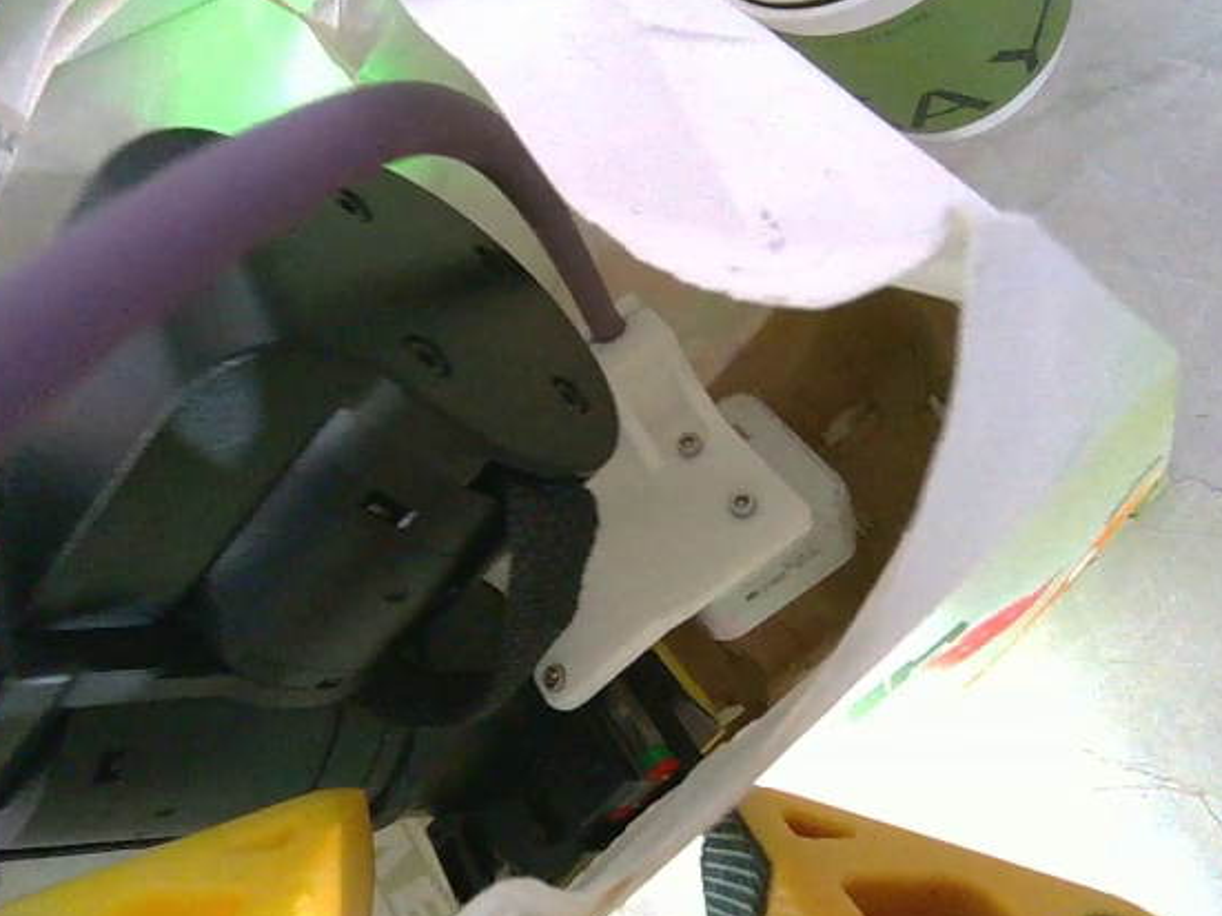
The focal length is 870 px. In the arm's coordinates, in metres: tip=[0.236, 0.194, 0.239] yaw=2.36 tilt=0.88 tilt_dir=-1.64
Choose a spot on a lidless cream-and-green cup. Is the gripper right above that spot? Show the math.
Lidless cream-and-green cup: at (937, 49)
Spot straight below the gripper: (996, 705)
Error right in the picture ≈ 0.016 m (measured in the arm's xy plane; from this camera angle, the point appears left of the landing spot)
Error up in the picture ≈ 0.174 m
Picture right, in the arm's axes = (cos(yaw), sin(yaw)) = (cos(2.36), sin(2.36)) = (-0.710, 0.704)
Picture up, in the arm's axes = (-sin(yaw), cos(yaw)) = (-0.704, -0.710)
Move = error right × picture right + error up × picture up = 0.016 × (-0.710, 0.704) + 0.174 × (-0.704, -0.710) = (-0.134, -0.112) m
Goal = tip + move = (0.236, 0.194) + (-0.134, -0.112) = (0.102, 0.082) m
Length of the move = √((-0.134)² + (-0.112)²) = 0.175 m
Lined up (within 0.02 m)? 0.175 ≥ 0.02, so no
